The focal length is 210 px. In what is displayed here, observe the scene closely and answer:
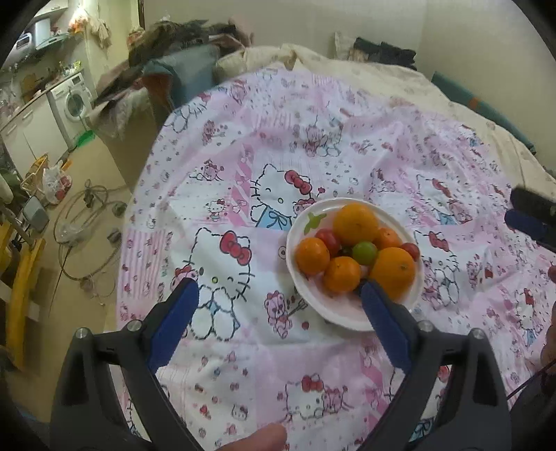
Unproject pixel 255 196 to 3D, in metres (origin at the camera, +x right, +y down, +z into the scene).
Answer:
(-0.035, -0.038, 0.314)

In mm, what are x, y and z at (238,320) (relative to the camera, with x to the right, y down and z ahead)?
(-44, 106, 211)

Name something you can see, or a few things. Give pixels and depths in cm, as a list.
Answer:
- plate [348,317]: 21.4 cm
- bedspread [313,146]: 40.7 cm

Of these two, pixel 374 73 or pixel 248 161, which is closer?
pixel 248 161

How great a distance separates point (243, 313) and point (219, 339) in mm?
41

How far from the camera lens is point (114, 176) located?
42.92 inches

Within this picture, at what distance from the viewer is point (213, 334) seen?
190 millimetres

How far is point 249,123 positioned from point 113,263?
0.848 metres

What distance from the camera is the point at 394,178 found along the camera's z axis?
1.271ft

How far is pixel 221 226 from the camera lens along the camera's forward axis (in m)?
0.268

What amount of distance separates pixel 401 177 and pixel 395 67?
1.077m

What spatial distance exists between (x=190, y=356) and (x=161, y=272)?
0.113m

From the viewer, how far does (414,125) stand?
0.448 m

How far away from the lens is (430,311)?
220 mm

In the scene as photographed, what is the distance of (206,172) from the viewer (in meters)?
0.322

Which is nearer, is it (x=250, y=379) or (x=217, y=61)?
(x=250, y=379)

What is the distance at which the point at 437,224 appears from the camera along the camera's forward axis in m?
0.310

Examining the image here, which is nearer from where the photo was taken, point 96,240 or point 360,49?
point 96,240
